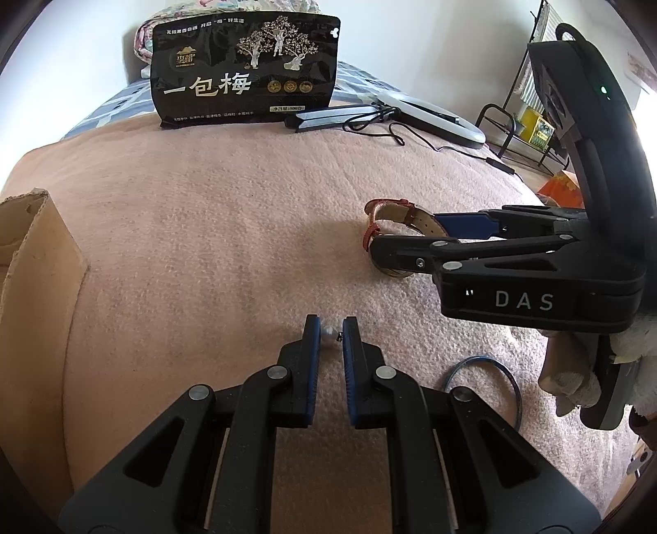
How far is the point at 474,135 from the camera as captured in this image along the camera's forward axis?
1.274ft

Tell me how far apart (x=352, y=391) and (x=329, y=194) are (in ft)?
0.533

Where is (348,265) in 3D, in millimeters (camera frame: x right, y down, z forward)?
(12, 3, 160)

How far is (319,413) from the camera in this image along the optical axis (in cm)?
10.0

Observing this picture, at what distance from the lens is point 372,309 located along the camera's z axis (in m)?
0.142

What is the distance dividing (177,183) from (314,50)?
0.228 m

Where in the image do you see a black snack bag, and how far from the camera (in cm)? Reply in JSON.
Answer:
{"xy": [246, 69], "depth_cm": 22.7}

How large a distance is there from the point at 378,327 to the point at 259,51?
0.315m

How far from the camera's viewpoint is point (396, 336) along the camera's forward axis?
13.3 cm

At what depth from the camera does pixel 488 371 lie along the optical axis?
12.5 cm

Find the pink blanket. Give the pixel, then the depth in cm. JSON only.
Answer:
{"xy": [214, 229], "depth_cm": 15.8}

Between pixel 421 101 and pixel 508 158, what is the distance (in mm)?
1594

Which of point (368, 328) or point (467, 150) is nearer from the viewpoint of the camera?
point (368, 328)

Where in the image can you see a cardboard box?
(29,263)

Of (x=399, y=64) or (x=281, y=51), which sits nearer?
(x=281, y=51)

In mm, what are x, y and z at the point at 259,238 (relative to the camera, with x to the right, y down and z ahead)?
(-45, -14, 160)

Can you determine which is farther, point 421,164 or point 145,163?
point 421,164

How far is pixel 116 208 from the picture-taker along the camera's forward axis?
152 mm

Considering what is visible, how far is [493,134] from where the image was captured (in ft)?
5.510

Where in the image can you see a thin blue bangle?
[483,382]

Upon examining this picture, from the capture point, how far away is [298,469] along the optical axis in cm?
8.1
